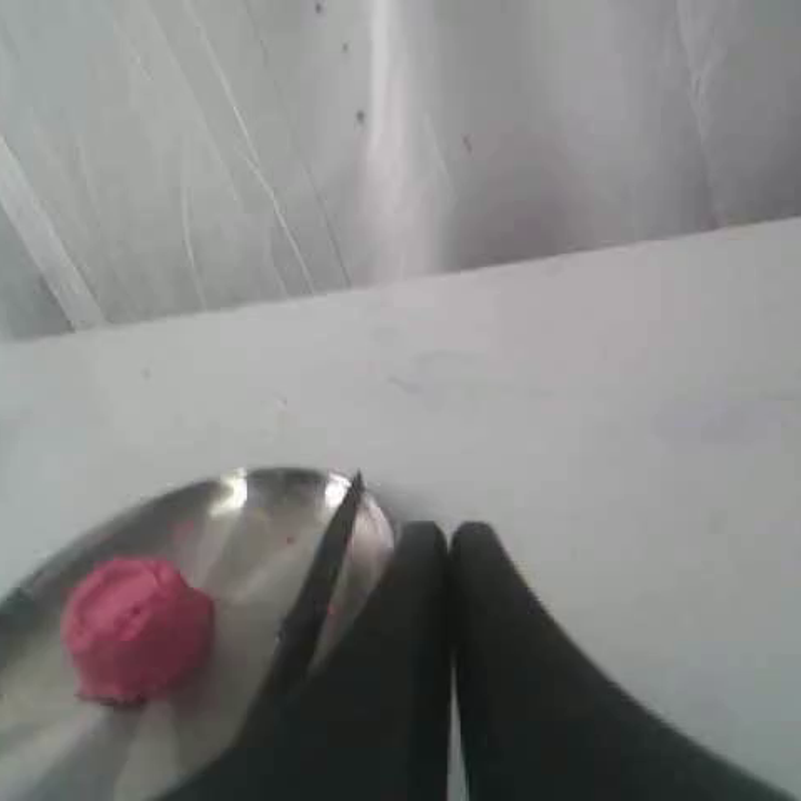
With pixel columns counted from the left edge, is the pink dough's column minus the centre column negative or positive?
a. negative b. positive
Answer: a
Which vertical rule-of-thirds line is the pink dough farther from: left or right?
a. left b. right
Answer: b
